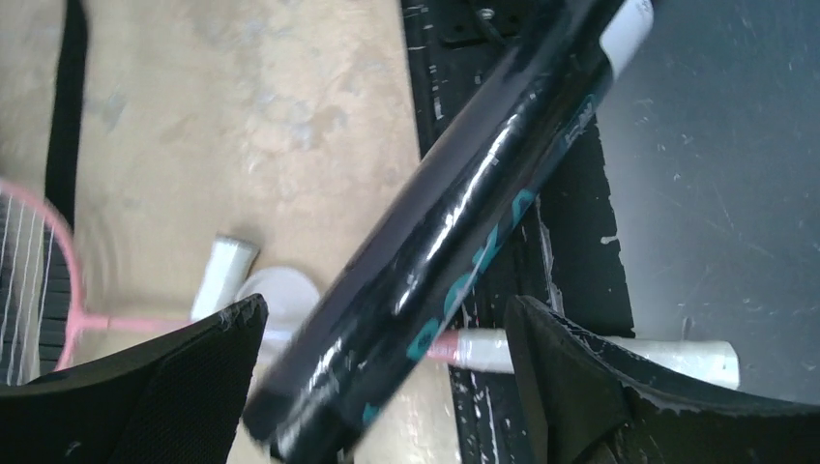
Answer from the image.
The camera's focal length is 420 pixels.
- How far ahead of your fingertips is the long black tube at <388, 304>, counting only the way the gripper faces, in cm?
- 3.3 cm ahead.
